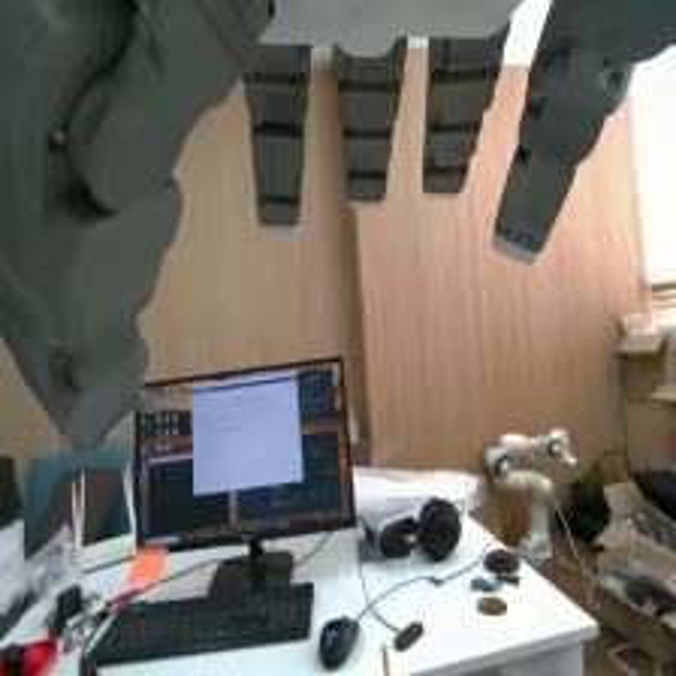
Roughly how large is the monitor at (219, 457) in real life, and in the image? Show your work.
True span ≈ 52.3 cm
Opposite edges: (138, 463), (349, 448)
Span in the image = √((349 − 138)² + (463 − 448)²) = 212 px
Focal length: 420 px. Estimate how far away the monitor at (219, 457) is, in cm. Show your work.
Depth = focal length × true span ÷ span in the image = 420 × 52.3 ÷ 212 = 103.6 cm
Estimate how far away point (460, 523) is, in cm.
100.3
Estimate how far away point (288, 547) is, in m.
1.14
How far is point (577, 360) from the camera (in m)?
2.82
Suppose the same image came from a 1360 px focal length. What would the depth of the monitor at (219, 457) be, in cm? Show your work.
Depth = focal length × true span ÷ span in the image = 1360 × 52.3 ÷ 212 = 335.5 cm
